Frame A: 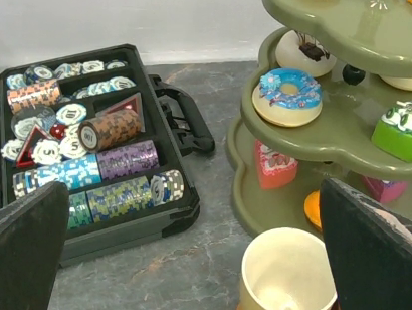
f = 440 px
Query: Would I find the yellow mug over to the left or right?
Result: right
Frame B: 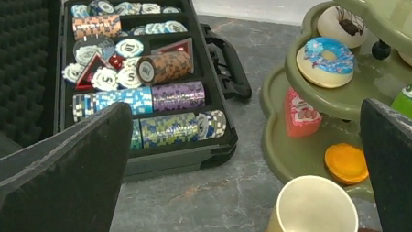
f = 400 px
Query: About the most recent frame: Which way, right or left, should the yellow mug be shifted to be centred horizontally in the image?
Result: left
